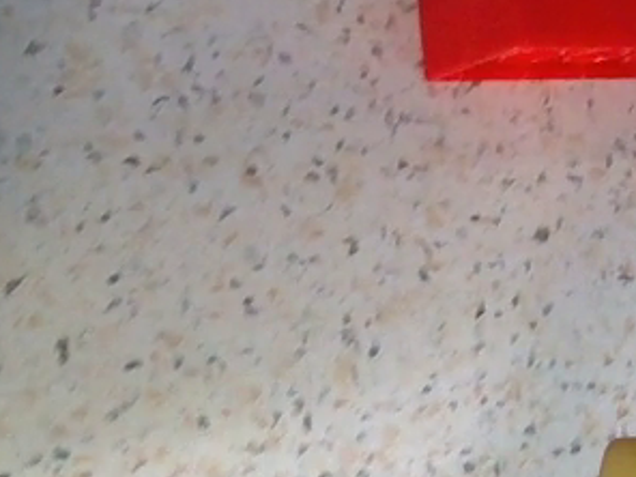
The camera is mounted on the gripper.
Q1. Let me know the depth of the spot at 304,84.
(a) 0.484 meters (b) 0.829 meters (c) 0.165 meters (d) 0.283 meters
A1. (c)

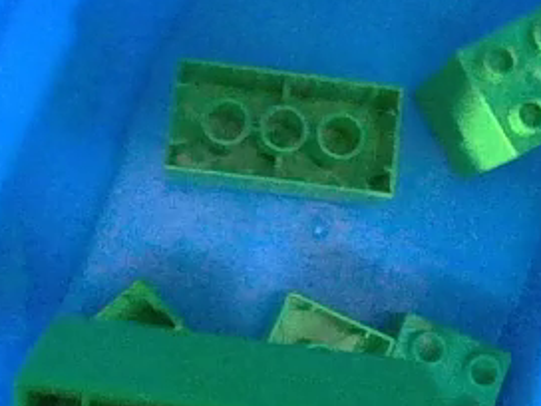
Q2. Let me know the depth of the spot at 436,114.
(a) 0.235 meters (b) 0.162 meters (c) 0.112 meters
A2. (a)

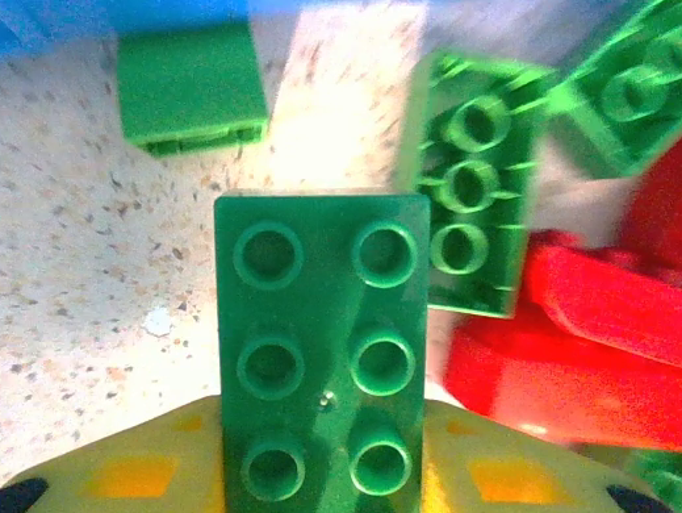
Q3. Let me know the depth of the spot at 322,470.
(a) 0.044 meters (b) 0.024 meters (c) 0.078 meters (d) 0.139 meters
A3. (c)

